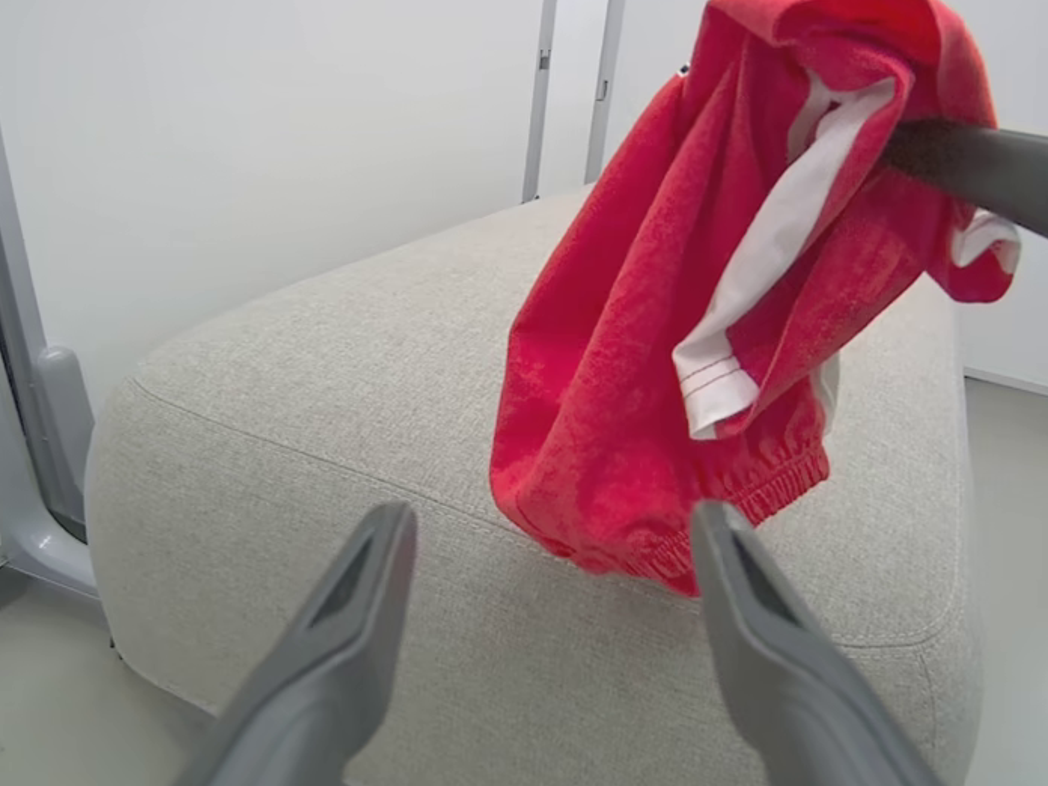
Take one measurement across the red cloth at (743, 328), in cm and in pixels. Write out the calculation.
Real span ~ 18.1 cm
Endpoints: (592, 570), (943, 8)
Apparent span = sqrt((943 - 592)**2 + (570 - 8)**2) = 663 px
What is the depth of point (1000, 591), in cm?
90.8
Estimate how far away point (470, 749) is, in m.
0.398
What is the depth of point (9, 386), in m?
0.634
